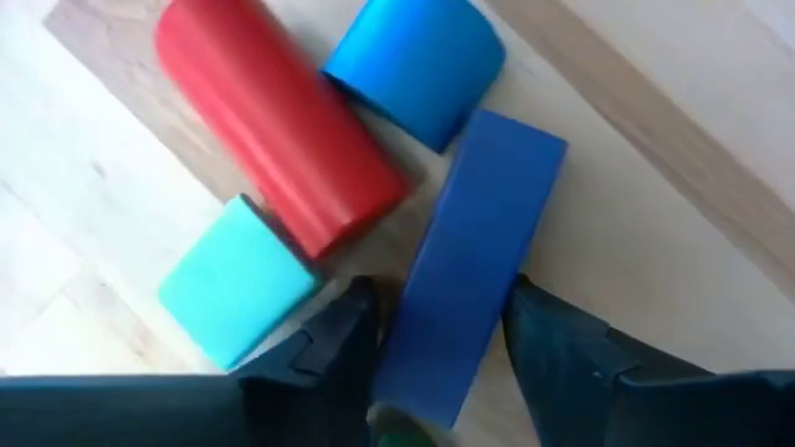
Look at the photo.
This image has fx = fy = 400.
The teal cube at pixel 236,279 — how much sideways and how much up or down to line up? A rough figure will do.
You'd go 50mm left and 10mm up.

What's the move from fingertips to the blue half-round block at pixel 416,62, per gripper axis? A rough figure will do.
It's 7mm left, 59mm up and 0mm forward.

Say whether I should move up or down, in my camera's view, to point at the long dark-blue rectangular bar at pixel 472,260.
Needs to go up.

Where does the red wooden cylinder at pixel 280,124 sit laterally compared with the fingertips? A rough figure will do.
That's 36mm left.

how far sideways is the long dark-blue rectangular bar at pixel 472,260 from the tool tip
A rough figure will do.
Around 6mm right.

